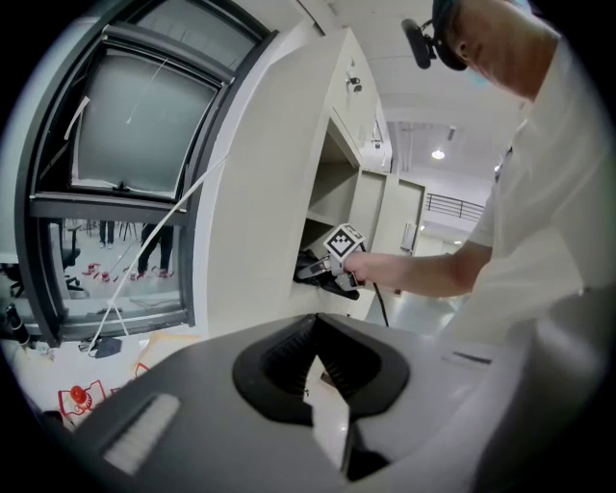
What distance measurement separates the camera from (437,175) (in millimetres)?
4380

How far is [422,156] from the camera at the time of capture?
4.322 m

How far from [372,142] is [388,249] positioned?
44.8 centimetres

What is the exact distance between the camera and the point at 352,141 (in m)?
0.366

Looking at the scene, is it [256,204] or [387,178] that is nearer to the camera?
[256,204]

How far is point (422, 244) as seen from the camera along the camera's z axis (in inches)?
185.84

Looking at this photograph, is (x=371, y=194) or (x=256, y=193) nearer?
(x=256, y=193)

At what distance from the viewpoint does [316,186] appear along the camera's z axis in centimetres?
57.9

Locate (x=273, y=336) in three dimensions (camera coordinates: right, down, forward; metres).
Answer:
(-0.020, 0.052, 0.073)

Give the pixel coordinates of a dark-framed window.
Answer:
[126, 193]

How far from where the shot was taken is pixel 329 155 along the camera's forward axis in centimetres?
46.3

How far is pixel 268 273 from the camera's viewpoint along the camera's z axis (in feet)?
0.965

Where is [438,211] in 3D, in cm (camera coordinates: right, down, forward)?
(538.8, -139.8, 481.1)

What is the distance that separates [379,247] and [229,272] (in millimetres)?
486

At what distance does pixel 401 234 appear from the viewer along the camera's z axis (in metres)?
0.454

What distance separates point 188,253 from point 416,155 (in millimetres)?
7139

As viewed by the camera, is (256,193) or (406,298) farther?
(406,298)

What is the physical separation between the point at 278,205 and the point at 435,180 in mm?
7071
